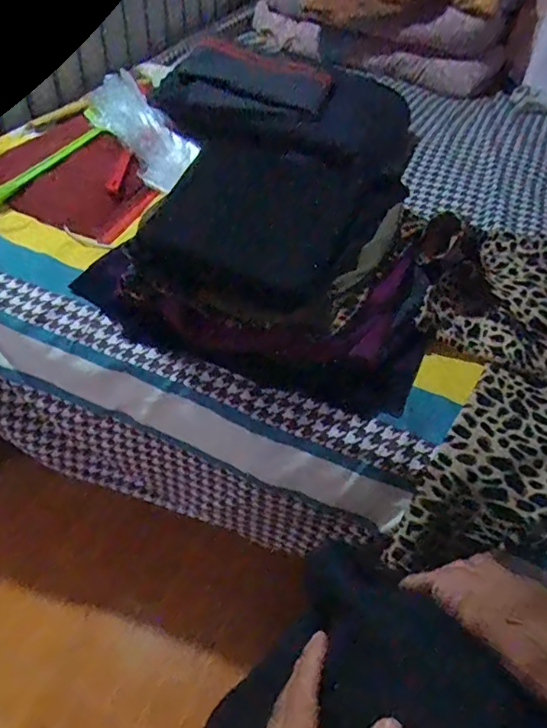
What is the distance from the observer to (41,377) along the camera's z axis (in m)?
0.785

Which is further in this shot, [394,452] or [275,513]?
[275,513]

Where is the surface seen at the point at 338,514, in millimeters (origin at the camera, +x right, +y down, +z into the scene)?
(89, 207, 751)

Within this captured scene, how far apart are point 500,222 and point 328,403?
507mm

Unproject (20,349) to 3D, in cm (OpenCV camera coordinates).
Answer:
(-35.5, -2.0, 76.9)

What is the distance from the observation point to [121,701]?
0.930 m

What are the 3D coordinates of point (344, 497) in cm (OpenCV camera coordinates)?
(9.7, 18.1, 74.5)

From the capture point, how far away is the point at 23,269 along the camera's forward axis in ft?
2.605

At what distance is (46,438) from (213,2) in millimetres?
1131

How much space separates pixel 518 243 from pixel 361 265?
34.4cm

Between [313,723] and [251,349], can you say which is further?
[251,349]

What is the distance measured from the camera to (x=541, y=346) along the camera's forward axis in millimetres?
717

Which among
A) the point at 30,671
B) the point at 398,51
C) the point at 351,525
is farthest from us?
the point at 398,51

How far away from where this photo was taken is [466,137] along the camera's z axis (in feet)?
3.613

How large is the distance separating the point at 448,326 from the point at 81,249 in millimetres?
548

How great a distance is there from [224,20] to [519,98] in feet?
2.445

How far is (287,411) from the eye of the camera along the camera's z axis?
0.702 meters

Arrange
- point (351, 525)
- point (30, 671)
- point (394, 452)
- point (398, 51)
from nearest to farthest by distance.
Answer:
point (394, 452) → point (351, 525) → point (30, 671) → point (398, 51)

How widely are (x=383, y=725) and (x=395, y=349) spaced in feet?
1.490

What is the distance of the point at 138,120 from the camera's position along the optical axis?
95.8 cm

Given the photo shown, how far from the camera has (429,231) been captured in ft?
2.515

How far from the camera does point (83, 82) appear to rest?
117.6 cm

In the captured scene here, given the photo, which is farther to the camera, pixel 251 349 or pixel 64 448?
pixel 64 448
